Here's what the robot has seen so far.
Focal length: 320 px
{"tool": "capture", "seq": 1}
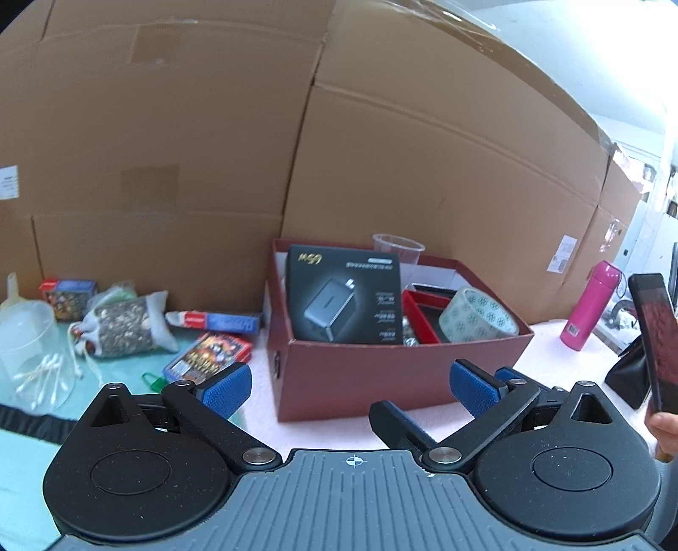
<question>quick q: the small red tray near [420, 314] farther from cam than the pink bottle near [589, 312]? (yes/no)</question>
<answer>No</answer>
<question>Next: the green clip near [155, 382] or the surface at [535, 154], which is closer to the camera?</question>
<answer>The green clip near [155, 382]</answer>
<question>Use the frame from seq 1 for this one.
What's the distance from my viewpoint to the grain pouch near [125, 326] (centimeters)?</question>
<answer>28.8 cm</answer>
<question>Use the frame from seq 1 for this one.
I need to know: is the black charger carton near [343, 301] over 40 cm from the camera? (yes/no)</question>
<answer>No</answer>
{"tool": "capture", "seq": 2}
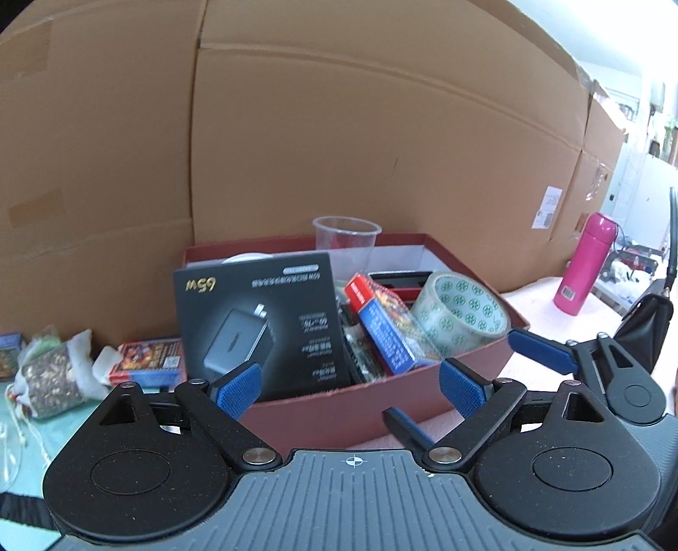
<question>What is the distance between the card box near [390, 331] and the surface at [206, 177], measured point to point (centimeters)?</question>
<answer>20.6 cm</answer>
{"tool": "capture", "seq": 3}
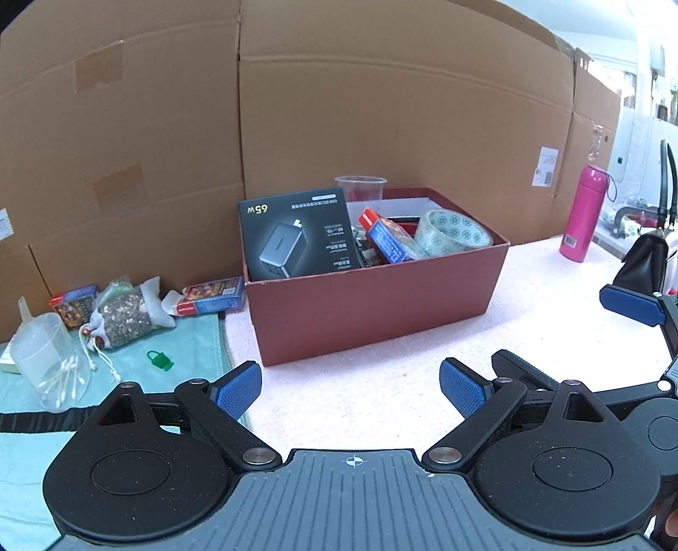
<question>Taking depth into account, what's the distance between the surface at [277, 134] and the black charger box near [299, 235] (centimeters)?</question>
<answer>16.7 cm</answer>
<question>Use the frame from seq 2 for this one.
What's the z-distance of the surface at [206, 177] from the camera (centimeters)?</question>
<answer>25.0 cm</answer>
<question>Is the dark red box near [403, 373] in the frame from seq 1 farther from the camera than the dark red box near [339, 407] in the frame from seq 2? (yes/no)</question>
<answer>Yes</answer>
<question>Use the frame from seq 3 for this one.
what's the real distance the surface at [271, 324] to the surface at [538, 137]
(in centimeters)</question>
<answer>60.9 cm</answer>
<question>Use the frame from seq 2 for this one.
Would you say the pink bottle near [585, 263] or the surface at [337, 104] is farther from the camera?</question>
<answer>The pink bottle near [585, 263]</answer>
